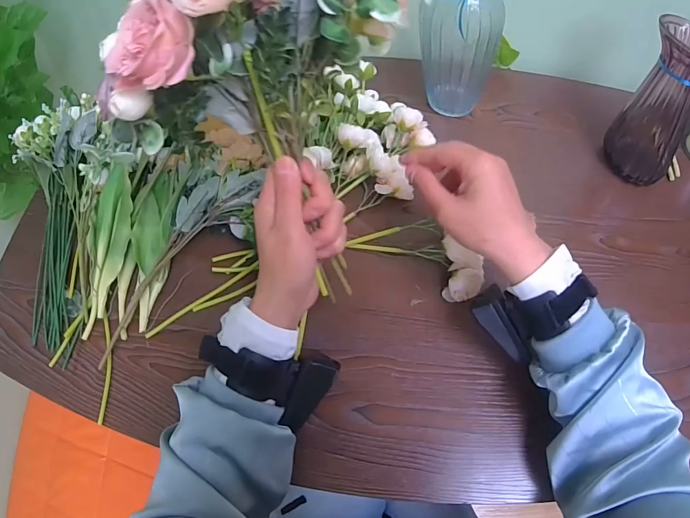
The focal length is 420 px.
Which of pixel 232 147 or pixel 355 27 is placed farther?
pixel 232 147

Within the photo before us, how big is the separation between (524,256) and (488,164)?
7.4cm

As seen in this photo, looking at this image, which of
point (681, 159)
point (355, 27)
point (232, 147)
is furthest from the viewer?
point (681, 159)

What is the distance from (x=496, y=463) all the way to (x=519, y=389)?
0.07 metres

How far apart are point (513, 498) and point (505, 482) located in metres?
0.02

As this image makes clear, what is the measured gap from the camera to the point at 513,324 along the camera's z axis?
32.6 cm

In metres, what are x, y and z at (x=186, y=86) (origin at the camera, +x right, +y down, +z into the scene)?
(-0.103, -0.106, 0.239)

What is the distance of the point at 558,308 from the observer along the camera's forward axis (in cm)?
28.2

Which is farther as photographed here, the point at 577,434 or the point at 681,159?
the point at 681,159

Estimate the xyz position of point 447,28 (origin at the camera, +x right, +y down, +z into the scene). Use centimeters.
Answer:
(11.0, -24.8, 39.9)

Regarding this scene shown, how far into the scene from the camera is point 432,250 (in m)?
0.43

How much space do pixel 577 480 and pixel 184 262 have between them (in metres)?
0.44

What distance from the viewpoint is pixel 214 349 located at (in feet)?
1.04

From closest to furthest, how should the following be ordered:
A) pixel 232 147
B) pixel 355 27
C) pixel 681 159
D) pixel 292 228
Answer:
pixel 355 27 < pixel 292 228 < pixel 232 147 < pixel 681 159

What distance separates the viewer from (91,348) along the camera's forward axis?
0.41 m

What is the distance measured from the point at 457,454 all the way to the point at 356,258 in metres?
0.22

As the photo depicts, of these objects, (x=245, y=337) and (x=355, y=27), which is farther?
(x=245, y=337)

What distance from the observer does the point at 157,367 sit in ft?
1.29

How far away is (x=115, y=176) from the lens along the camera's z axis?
428 mm

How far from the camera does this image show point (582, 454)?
27.2 cm

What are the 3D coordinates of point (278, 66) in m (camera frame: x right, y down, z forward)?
(-0.049, -0.133, 0.271)

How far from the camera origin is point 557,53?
0.55m

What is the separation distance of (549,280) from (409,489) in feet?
0.70
